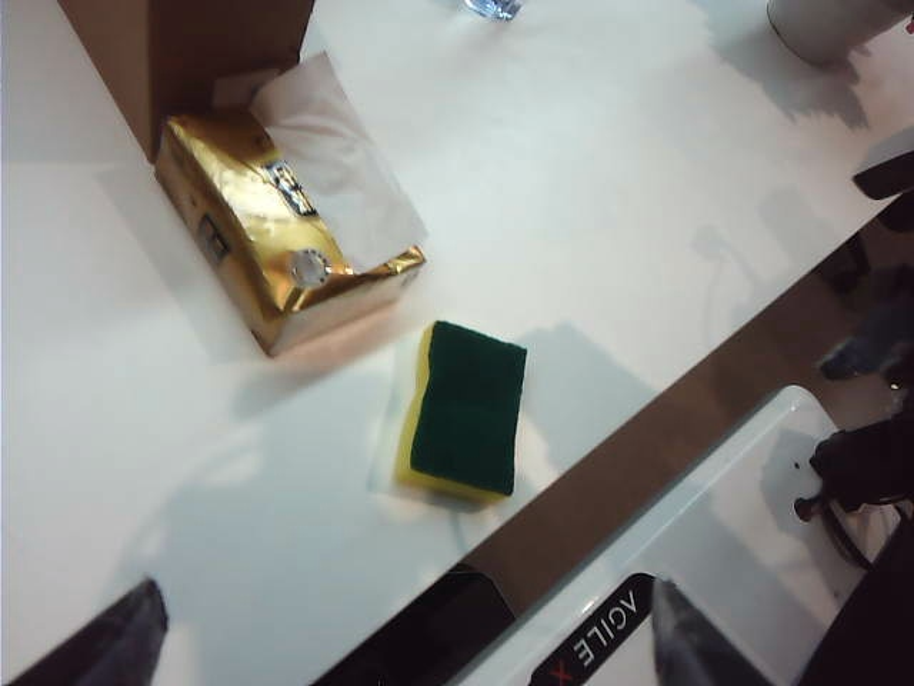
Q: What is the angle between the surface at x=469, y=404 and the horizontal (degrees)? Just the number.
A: 4
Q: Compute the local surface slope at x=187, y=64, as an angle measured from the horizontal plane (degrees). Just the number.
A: 89
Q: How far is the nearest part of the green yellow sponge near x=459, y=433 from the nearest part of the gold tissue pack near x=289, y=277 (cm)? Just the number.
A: 3
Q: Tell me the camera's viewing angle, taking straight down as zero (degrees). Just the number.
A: 33
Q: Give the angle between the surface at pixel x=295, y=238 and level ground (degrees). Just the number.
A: 13
